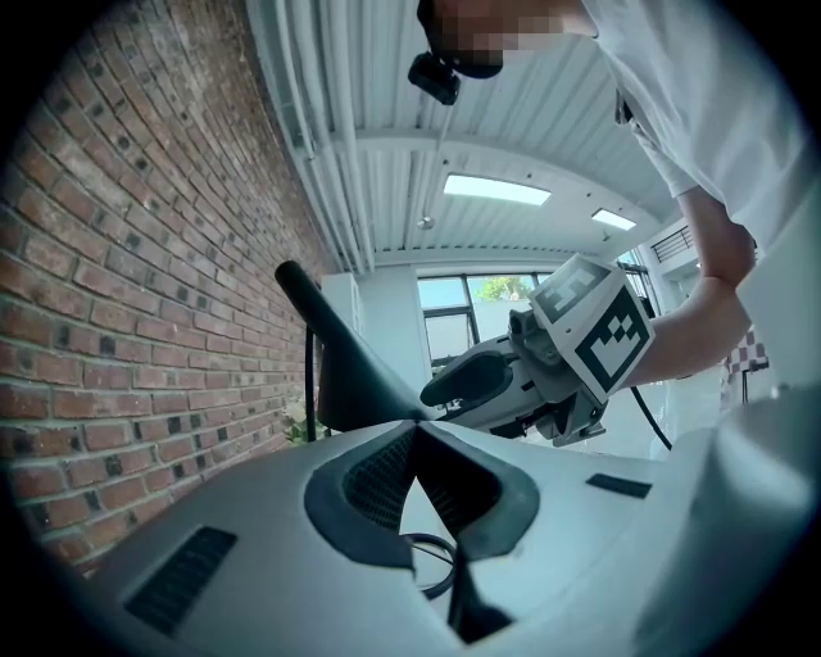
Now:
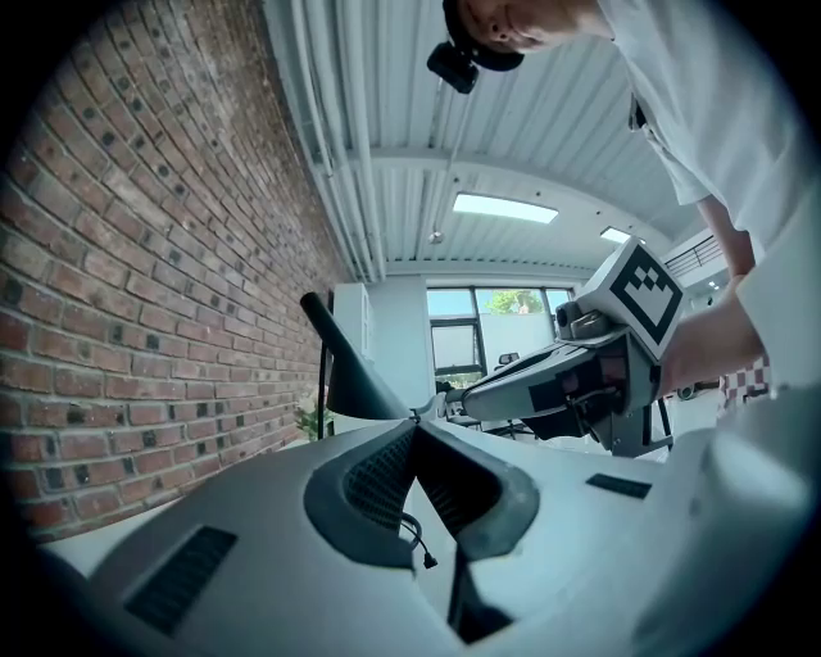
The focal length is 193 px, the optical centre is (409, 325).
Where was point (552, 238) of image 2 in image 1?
[543, 221]
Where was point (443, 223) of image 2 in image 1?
[432, 208]
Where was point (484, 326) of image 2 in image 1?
[478, 315]
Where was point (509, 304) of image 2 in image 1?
[499, 292]
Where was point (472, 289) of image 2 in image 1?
[464, 277]
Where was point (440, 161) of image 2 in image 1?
[428, 141]
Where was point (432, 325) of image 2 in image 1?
[426, 316]
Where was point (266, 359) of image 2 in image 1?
[248, 361]
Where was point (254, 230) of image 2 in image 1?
[228, 213]
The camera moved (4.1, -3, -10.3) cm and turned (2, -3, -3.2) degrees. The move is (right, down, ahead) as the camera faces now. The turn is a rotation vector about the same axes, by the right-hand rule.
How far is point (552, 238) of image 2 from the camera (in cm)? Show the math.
Same point in image 1: (543, 221)
Lens distortion: too large to triangulate
Depth ≈ 260.1 cm
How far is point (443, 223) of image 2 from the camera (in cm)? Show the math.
Same point in image 1: (432, 208)
Lens distortion: too large to triangulate
Depth ≈ 241.5 cm
